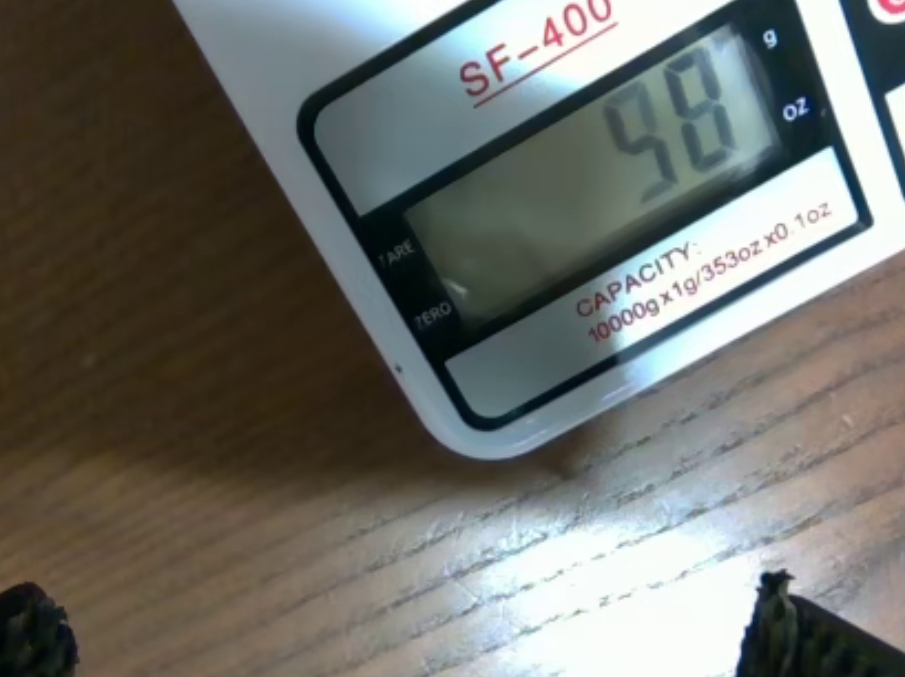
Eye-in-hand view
Say how far the tool tip is from the scale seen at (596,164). Measure in mm. No need to be exact.
71 mm.
How far is the display seen at (656,142) displaced sideways from the gripper fingers (mm)? No need to be exact.
Right: 36 mm.
The display seen at (656,142): how far above or below the gripper axis, as the wrist camera sees it (mm)? No need to be exact.
Up: 58 mm.
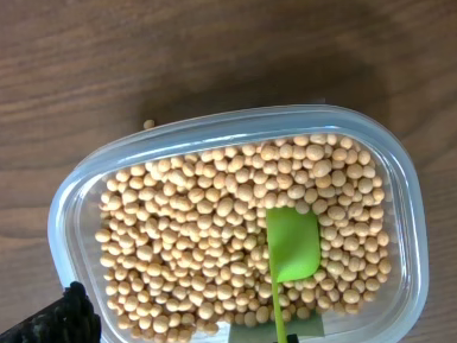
Say how far the tool tip is from the scoop. Measure in mm. No need to be exact.
81 mm.
